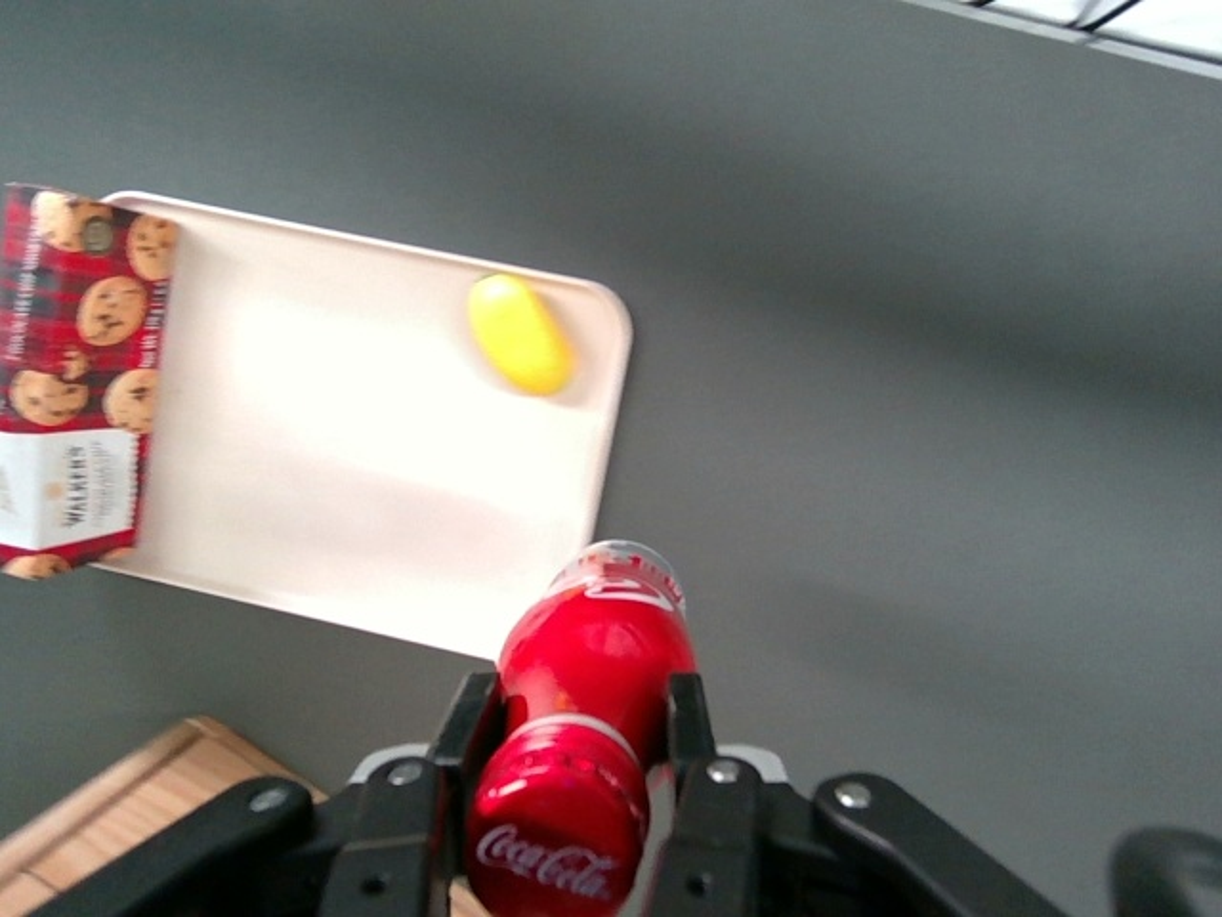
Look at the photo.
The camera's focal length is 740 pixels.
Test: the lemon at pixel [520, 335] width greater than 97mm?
No
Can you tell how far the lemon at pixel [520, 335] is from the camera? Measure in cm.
Roughly 44.6cm from the viewpoint.
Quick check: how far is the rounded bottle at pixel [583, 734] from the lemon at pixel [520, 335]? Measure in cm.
~35.5cm
